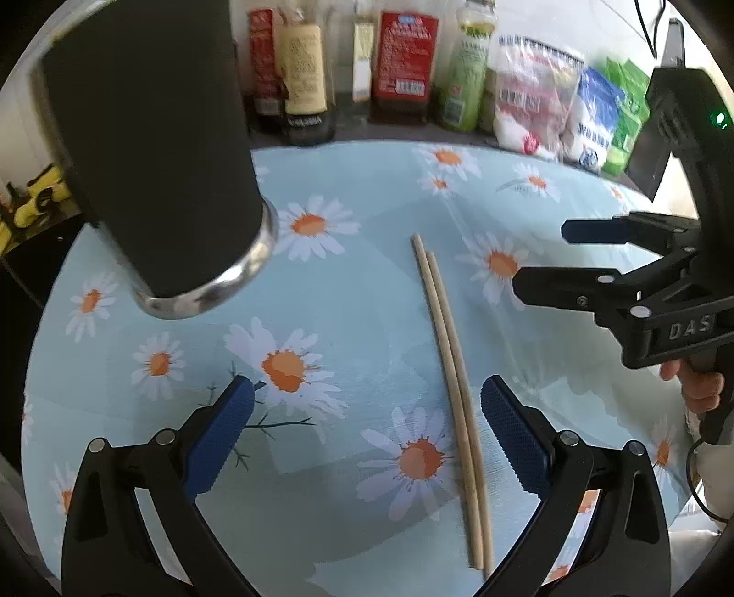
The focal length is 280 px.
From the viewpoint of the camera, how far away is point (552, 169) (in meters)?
0.271

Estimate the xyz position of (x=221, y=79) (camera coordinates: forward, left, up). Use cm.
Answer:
(8.5, 6.5, 9.8)

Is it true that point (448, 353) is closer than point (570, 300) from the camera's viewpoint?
No

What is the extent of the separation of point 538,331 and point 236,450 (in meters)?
0.176

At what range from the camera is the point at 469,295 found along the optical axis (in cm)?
15.9

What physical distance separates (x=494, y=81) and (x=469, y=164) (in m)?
0.126

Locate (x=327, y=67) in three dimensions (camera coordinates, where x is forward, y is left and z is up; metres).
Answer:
(0.188, 0.035, 0.207)

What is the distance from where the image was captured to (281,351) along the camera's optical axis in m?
0.134

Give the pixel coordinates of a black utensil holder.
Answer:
(156, 156)

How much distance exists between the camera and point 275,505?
0.306 ft

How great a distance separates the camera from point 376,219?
0.189 meters

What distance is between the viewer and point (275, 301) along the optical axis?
150mm

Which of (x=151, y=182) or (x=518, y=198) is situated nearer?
(x=151, y=182)

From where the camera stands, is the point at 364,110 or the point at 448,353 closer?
the point at 448,353

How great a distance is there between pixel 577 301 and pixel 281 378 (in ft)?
0.450

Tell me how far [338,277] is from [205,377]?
9.2 cm

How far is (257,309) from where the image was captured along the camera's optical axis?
14.6 cm

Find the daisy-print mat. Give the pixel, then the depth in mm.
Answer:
[367,275], 163 mm

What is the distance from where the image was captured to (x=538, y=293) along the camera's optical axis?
113 mm
